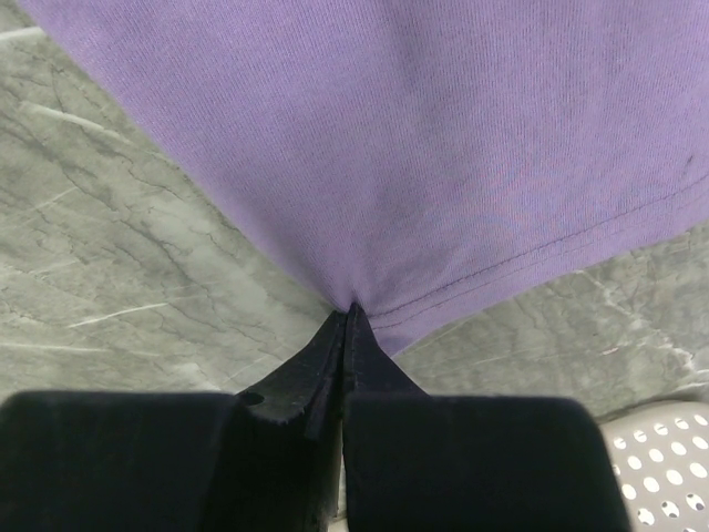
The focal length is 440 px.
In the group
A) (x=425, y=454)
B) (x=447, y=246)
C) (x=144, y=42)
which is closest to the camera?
(x=425, y=454)

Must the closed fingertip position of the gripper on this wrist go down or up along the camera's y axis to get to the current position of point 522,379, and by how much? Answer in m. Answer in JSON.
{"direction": "down", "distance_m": 0.037}

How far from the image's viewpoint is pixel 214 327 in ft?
0.47

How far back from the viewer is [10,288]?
118 mm

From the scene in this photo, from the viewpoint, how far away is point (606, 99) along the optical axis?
109 mm

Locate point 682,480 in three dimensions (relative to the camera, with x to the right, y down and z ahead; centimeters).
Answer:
(16.0, 10.9, 21.6)

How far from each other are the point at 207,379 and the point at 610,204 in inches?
5.98

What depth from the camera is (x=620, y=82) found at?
10.6 cm

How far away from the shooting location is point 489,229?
13.3cm

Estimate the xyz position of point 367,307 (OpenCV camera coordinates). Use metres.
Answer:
(0.001, 0.015, 0.146)

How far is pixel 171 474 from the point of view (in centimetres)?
3.0

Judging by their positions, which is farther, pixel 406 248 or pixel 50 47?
pixel 406 248

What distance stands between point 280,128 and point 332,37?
0.074 ft

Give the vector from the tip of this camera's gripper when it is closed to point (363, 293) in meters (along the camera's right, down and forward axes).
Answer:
(0.006, -0.009, -0.009)

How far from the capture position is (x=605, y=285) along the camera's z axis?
0.17 metres

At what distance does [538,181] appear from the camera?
0.404 feet

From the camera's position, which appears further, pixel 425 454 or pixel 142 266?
pixel 142 266

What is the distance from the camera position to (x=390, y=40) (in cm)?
8.9

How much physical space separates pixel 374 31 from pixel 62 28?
0.06 metres

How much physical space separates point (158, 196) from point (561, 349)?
0.564 feet

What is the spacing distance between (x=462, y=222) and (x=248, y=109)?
0.222 ft

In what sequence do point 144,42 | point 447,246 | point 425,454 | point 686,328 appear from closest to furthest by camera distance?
point 425,454, point 144,42, point 447,246, point 686,328

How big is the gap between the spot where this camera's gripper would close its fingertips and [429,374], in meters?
0.06

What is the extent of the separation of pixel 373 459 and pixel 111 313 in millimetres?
126

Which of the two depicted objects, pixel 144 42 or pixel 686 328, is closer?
pixel 144 42

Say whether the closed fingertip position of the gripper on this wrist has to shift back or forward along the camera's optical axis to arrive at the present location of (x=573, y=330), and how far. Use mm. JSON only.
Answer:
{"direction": "forward", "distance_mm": 35}

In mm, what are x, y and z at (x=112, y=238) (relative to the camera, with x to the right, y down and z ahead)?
(-65, -6, 113)
